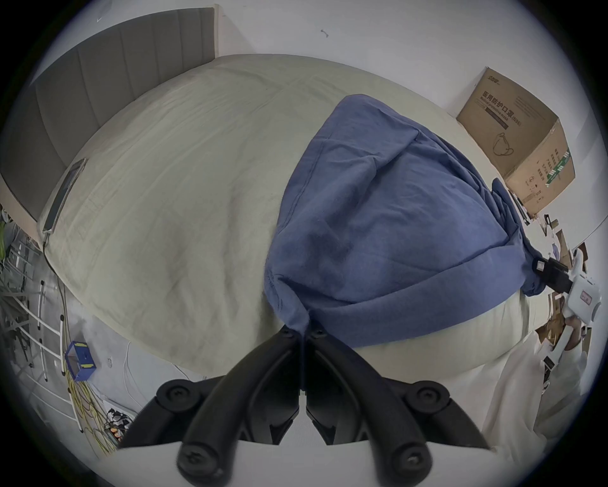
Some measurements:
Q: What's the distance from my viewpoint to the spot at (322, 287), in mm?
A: 128 millimetres
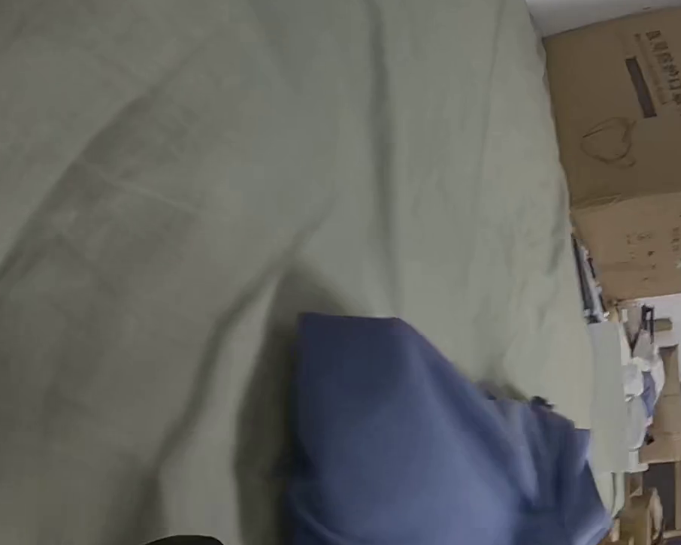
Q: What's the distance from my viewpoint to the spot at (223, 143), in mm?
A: 152 millimetres
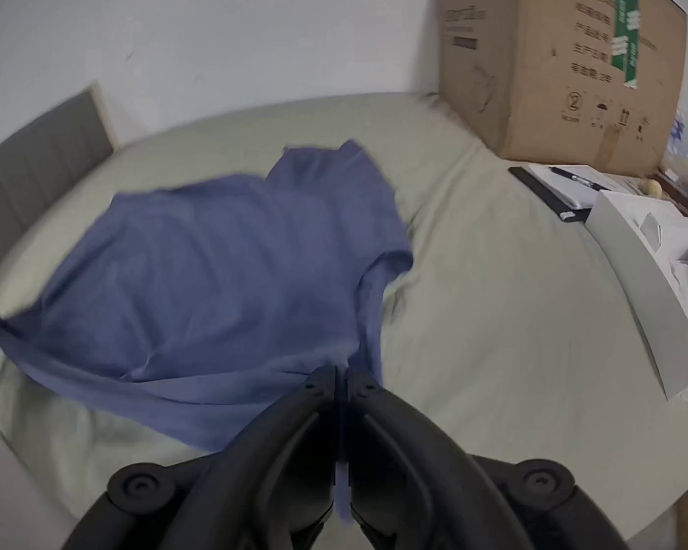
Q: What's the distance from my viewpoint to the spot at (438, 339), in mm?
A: 239 millimetres
